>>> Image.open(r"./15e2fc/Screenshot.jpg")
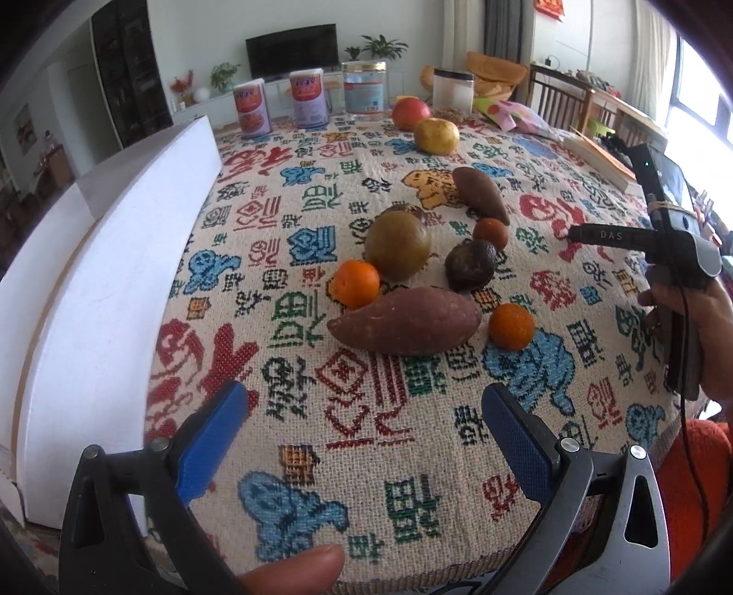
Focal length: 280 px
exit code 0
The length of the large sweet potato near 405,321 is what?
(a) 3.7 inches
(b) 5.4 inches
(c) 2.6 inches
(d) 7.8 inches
a
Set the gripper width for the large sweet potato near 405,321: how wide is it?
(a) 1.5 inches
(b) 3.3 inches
a
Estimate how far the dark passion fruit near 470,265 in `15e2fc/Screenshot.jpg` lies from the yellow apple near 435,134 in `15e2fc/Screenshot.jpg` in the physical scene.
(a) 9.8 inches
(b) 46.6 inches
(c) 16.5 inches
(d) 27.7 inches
a
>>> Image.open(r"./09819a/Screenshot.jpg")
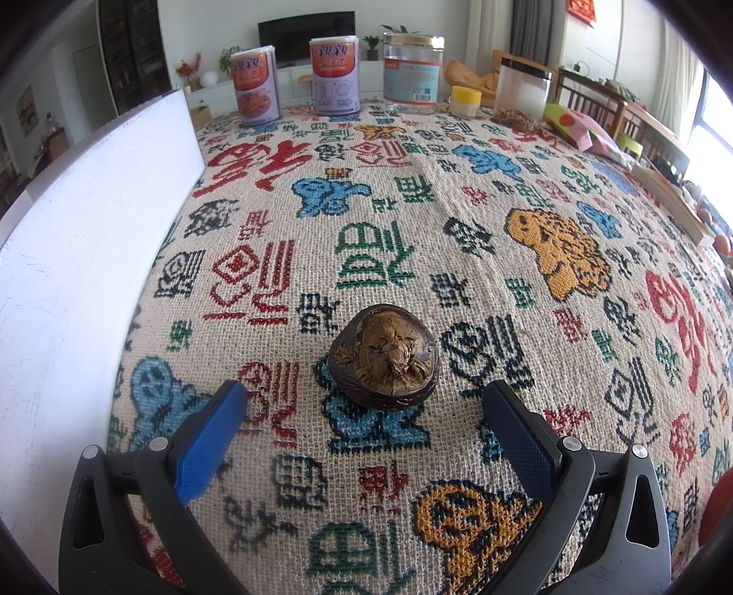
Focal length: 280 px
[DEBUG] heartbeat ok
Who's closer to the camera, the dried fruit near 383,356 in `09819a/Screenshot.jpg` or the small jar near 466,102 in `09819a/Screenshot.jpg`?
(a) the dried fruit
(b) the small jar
a
